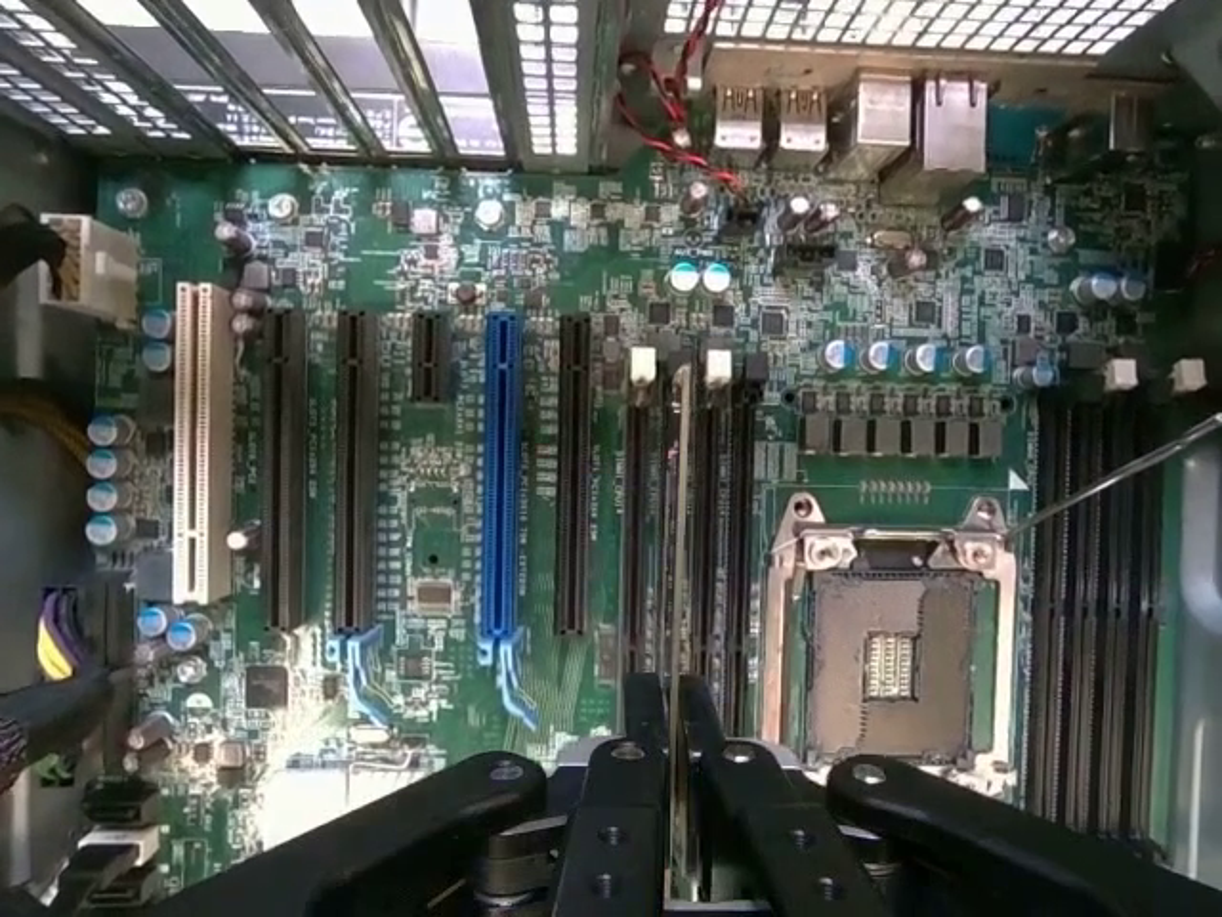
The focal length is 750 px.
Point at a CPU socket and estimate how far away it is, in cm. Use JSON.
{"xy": [888, 660], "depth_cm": 22.4}
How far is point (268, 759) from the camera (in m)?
0.22
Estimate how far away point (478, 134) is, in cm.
19.7
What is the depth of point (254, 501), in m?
0.21
